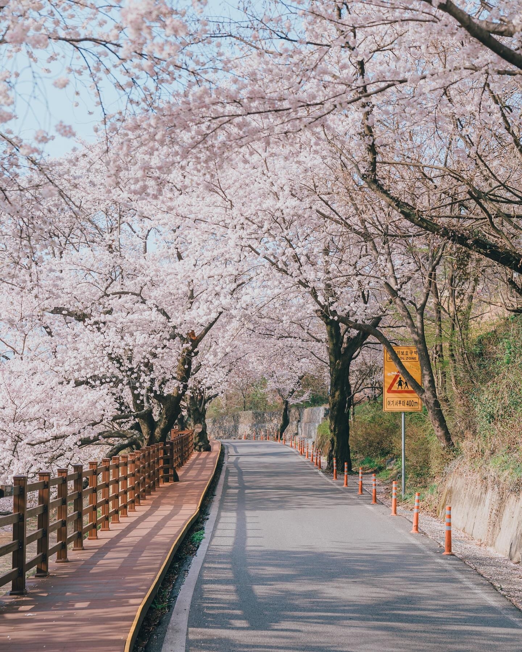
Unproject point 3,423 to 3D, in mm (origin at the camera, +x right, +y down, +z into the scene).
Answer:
(-6873, 2611, 18250)

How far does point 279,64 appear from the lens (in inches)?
343

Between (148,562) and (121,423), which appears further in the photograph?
(121,423)

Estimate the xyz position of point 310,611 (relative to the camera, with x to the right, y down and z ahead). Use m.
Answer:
(0.51, 3.00, 7.16)

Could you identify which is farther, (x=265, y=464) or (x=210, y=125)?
(x=265, y=464)

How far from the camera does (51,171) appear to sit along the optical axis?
6953 mm

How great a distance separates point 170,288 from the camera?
73.6ft

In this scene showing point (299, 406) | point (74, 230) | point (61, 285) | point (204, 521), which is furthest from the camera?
point (299, 406)

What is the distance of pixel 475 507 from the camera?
40.0 feet

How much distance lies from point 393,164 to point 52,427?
1303cm

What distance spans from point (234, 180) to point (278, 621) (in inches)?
552

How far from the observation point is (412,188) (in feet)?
41.8

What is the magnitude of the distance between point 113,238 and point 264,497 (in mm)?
10505

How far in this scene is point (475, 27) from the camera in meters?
5.99

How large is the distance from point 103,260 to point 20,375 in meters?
5.23

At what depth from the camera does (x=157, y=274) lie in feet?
75.0

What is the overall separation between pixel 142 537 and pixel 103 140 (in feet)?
21.1

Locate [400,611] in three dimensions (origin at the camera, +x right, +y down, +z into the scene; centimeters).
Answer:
(148, 302, 722)

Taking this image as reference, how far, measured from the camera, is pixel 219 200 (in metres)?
19.7

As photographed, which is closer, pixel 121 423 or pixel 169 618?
pixel 169 618

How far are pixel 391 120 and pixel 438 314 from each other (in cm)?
562

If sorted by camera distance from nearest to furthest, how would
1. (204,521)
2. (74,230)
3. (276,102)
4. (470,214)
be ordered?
(276,102) → (470,214) → (204,521) → (74,230)

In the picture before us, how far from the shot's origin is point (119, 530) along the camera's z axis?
1202cm
